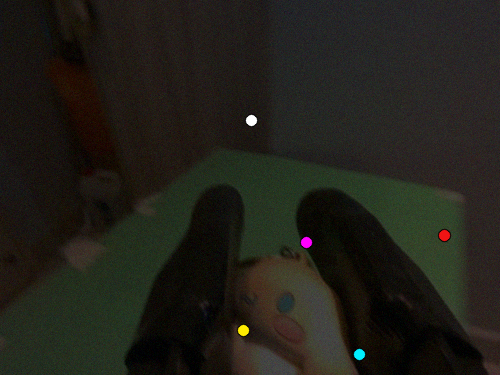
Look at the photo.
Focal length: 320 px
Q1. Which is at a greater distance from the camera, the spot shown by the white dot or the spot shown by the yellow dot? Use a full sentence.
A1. For the spot shown by the white dot versus the spot shown by the yellow dot, the deeper object is the spot shown by the white dot.

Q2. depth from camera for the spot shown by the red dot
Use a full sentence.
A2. The spot shown by the red dot appears at a camera distance of 403 mm.

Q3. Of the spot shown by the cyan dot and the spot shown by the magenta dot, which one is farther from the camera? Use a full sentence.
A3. Checking the spot shown by the magenta dot against the spot shown by the cyan dot, the farther from the camera turns out to be the spot shown by the magenta dot.

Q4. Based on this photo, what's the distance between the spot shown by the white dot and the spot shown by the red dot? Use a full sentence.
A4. From the spot shown by the white dot to the spot shown by the red dot it is 521 mm.

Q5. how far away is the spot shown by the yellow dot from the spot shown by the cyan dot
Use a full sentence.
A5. The estimated distance from the spot shown by the yellow dot to the spot shown by the cyan dot is 25 mm.

